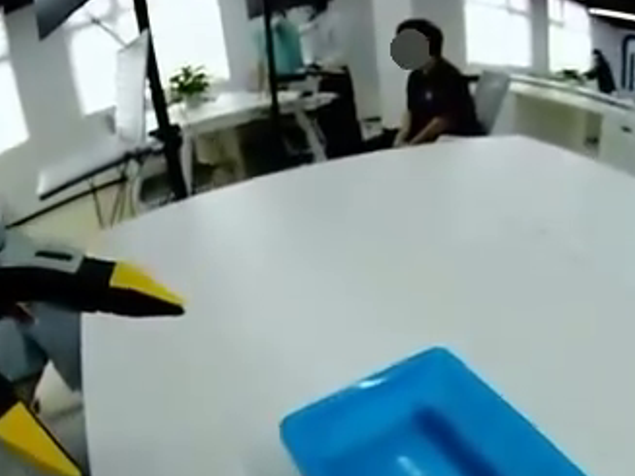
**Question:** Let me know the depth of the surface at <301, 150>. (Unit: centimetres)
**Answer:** 240.7 cm from the camera.

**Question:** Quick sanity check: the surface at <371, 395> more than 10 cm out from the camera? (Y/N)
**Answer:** Y.

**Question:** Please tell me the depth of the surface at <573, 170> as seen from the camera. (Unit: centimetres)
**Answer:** I'd estimate 80.3 cm.

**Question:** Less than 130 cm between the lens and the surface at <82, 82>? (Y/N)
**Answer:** N.

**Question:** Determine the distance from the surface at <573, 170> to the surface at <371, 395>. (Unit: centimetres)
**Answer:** It's about 83.1 cm.

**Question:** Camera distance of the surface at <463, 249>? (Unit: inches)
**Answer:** 19.0 in, roughly.

